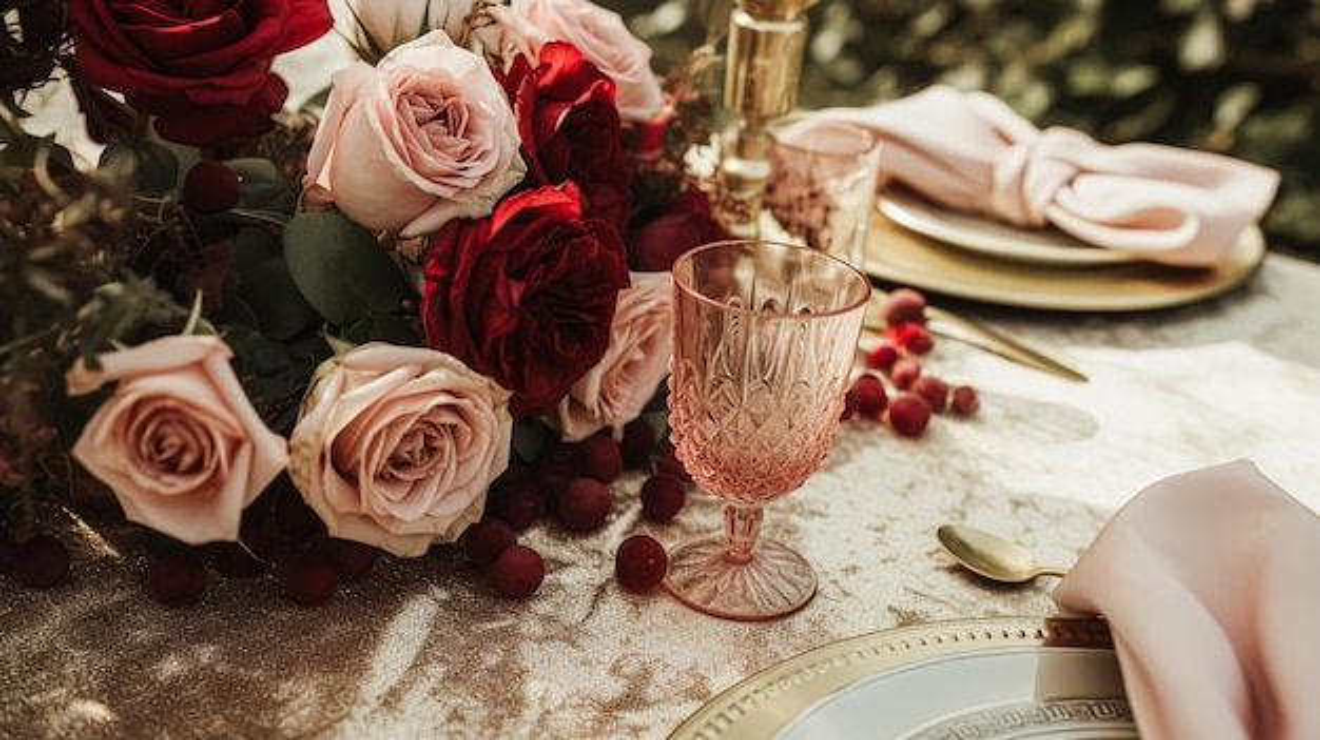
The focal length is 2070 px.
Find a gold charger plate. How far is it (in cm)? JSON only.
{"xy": [1053, 281], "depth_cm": 134.6}
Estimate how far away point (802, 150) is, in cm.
125.1
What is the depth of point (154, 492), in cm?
92.2
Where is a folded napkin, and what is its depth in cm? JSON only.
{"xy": [1068, 178], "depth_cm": 138.4}
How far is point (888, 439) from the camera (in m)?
1.182
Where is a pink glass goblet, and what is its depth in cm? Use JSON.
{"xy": [758, 410], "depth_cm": 100.6}
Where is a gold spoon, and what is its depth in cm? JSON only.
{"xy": [994, 555], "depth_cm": 105.8}
